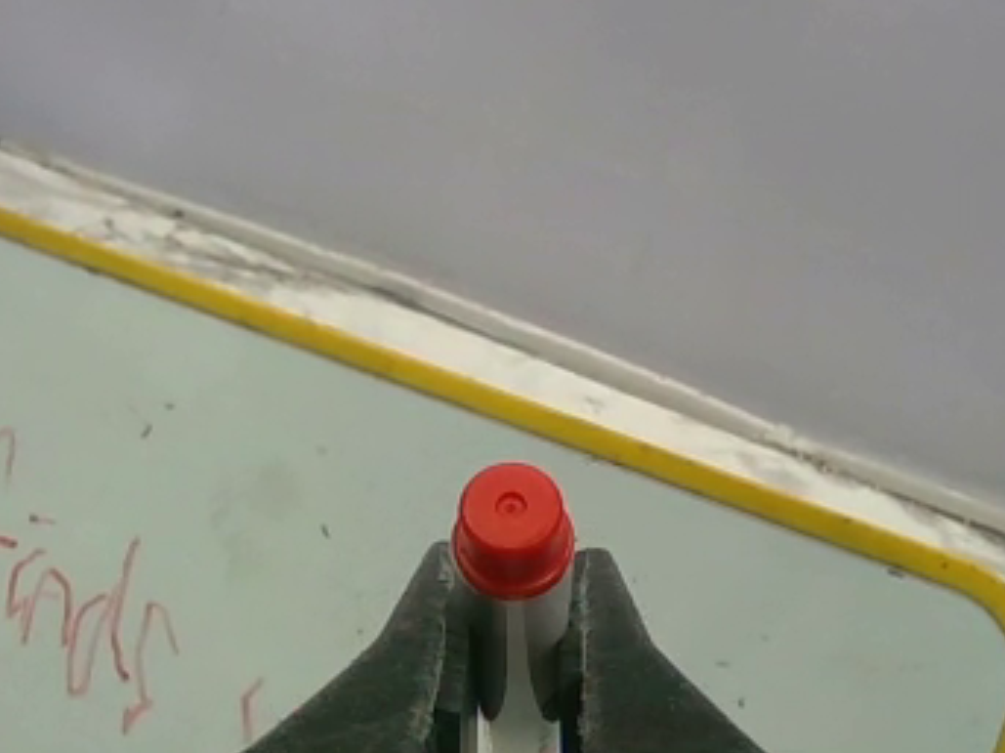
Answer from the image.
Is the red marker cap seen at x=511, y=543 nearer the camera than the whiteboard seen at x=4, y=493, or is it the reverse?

the red marker cap

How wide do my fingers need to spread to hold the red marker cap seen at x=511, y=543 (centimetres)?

~1.0 cm

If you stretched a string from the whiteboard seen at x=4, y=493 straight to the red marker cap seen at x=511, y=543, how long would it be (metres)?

~0.183 m

